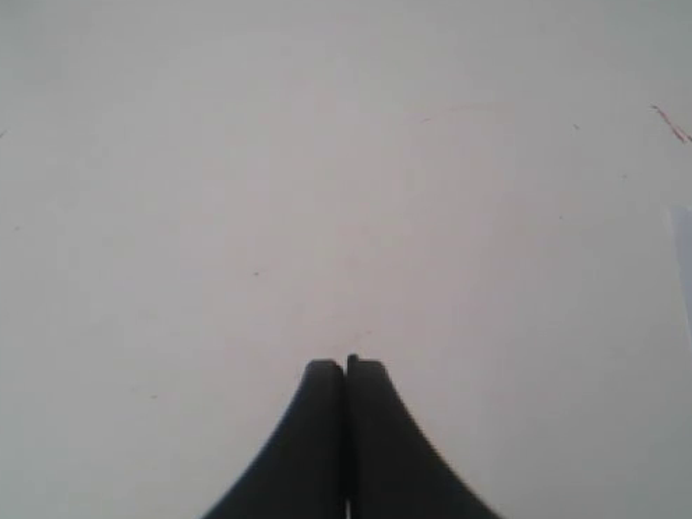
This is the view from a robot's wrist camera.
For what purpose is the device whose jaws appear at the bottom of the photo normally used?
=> It is normally used for grasping and holding objects.
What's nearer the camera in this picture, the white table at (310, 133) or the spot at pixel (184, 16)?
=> The white table at (310, 133)
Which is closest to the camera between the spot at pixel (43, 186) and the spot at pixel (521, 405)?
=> The spot at pixel (521, 405)
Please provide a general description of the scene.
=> The photo shows a mostly bare, pale surface with a few small specks and a thin reddish mark near the upper right. Gripper jaws extend into view from the bottom edge, and part of a pale object is visible at the right edge.
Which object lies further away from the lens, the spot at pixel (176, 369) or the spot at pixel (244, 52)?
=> The spot at pixel (244, 52)
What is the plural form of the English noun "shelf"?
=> The plural form of "shelf" is "shelves".
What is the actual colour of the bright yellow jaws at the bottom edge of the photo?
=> Black
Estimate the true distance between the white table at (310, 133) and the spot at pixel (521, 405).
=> Roughly 0.239m
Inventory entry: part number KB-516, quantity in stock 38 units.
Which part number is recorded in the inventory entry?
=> The recorded part number is KB-516.
